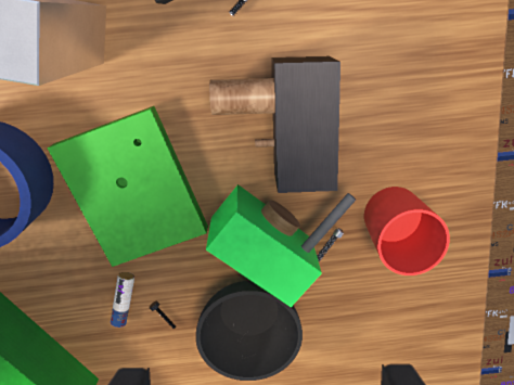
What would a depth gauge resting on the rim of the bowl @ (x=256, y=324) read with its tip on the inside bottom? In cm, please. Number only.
4.2
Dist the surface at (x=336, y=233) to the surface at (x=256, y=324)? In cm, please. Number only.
11.8
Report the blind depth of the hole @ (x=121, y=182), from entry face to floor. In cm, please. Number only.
0.5
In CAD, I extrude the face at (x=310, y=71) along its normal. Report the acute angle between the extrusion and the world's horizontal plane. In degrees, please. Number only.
90
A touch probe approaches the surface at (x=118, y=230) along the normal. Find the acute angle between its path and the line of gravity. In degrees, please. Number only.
0
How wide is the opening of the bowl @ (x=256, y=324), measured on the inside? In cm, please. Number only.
8.4
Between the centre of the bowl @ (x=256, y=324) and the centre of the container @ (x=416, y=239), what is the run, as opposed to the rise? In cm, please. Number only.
15.8
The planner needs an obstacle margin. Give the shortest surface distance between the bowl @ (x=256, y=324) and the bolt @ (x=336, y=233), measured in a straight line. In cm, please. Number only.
3.9
